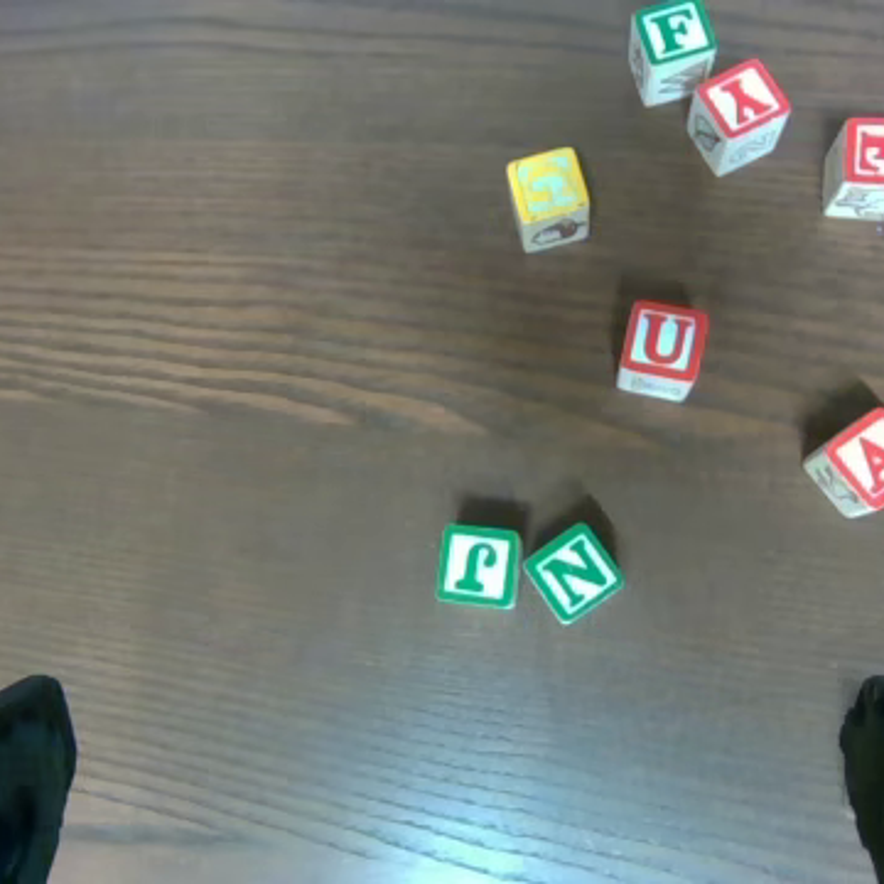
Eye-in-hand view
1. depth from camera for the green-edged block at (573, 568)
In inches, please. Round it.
12
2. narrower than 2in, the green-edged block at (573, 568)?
Yes
